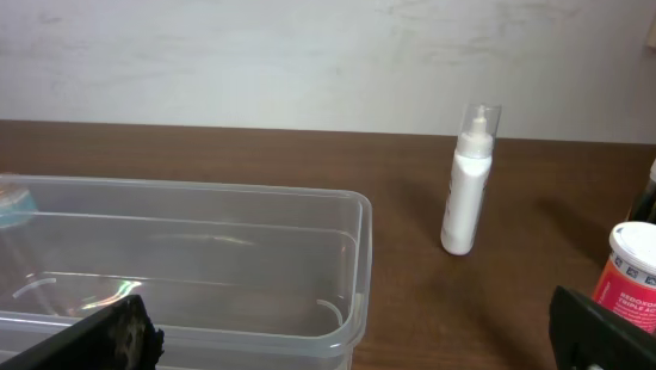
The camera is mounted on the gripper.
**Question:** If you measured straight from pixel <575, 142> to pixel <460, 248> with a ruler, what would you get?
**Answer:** The vector from pixel <575, 142> to pixel <460, 248> has a length of 35.9 cm.

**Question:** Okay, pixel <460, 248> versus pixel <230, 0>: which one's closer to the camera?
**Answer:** Of pixel <460, 248> and pixel <230, 0>, the shallower in depth is pixel <460, 248>.

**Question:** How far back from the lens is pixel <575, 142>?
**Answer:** The depth at pixel <575, 142> is 57.9 cm.

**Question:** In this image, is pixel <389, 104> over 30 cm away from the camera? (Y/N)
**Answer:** Y

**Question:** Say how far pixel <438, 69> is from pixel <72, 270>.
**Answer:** distance from pixel <438, 69> to pixel <72, 270> is roughly 50.6 cm

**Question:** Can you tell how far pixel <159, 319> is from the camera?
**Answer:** Seen from the camera, pixel <159, 319> lies at a depth of 30.5 cm.

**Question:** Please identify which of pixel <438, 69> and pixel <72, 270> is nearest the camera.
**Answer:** In the depth comparison of pixel <438, 69> and pixel <72, 270>, the closer one is pixel <72, 270>.

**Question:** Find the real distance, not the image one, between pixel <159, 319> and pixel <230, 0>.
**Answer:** In the real scene, pixel <159, 319> and pixel <230, 0> are separated by 44.3 cm, point to point.

